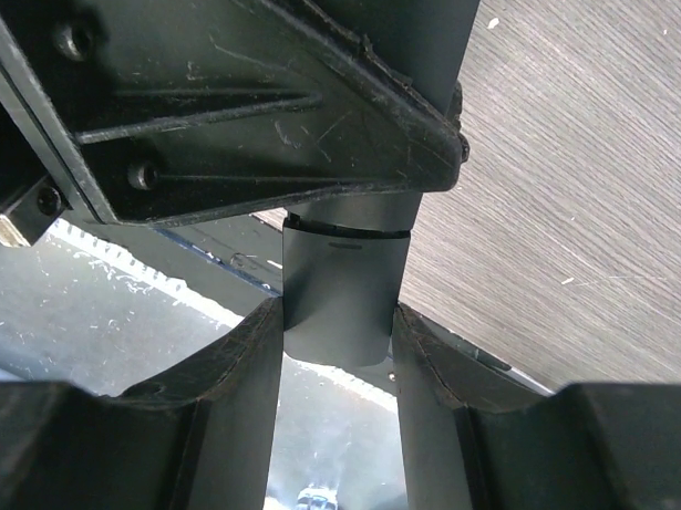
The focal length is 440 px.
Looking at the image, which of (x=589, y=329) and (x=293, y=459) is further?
(x=293, y=459)

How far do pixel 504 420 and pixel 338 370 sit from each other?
38.7 cm

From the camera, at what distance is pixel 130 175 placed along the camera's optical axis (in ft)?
0.322

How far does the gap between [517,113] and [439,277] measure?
131mm

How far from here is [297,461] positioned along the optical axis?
1.808 ft

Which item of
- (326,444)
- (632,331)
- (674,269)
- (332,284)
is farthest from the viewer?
(326,444)

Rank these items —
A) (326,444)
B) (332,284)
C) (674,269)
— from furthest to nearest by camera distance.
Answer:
(326,444)
(674,269)
(332,284)

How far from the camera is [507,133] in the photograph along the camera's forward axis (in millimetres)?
251

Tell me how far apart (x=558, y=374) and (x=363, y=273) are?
322mm

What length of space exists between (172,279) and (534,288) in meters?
0.295

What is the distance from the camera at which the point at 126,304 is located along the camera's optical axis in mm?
409

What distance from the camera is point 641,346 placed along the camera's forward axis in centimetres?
33.7

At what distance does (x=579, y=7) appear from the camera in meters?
0.207

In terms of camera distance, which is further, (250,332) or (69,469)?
(250,332)

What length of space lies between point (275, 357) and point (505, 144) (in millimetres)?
204

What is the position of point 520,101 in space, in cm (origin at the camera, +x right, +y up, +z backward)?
(10.1, 8.6, -23.9)

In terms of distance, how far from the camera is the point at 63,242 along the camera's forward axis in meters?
0.371

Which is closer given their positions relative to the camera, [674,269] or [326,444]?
[674,269]

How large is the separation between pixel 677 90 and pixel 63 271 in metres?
0.472

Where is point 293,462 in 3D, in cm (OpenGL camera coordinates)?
(-6.0, -26.7, -55.4)

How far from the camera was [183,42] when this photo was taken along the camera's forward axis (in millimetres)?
82

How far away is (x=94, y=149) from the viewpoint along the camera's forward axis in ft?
0.290

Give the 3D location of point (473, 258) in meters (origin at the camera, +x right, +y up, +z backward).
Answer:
(0.096, -0.002, -0.312)
